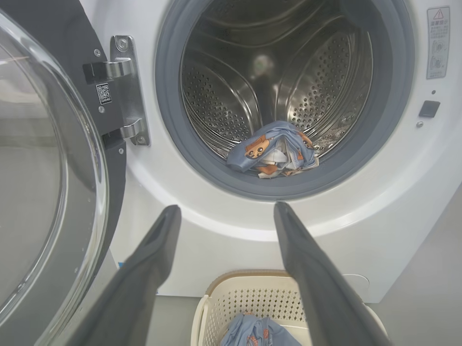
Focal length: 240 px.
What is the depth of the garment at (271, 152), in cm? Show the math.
Real size ≈ 14.6 cm
Endpoints: (231, 168), (308, 139)
Size in pixels = √((308 − 231)² + (168 − 139)²) = 82 px
Distance = focal length × real size ÷ size in pixels = 240 × 14.6 ÷ 82 = 42.7 cm
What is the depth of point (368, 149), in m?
0.351
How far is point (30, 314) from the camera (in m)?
0.198
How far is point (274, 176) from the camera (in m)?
0.424
